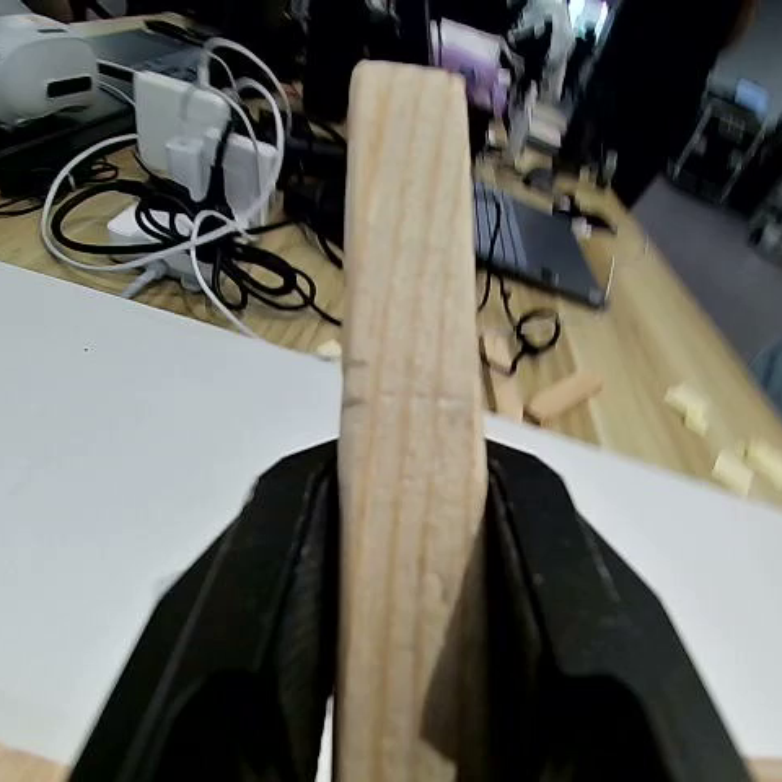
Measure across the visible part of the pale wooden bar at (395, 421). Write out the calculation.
Actual size ≈ 2.2 cm
Edges: (341, 421), (483, 422)
Apparent size = √((483 − 341)² + (422 − 421)²) = 142 px
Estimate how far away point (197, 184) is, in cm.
44.2
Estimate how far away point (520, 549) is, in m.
0.063
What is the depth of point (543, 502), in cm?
7.1
